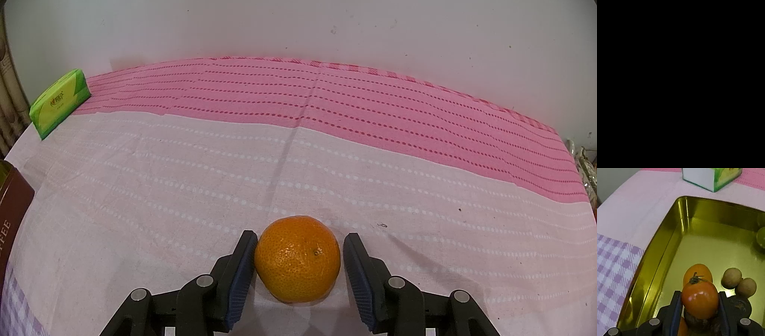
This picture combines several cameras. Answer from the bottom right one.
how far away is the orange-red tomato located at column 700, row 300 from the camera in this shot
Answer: 9.5 centimeters
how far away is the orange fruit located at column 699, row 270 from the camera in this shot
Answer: 15.5 centimeters
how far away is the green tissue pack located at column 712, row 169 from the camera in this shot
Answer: 23.0 centimeters
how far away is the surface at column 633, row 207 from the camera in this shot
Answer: 27.8 centimeters
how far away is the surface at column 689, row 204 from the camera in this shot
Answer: 20.8 centimeters
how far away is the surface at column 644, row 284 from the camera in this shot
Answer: 16.3 centimeters
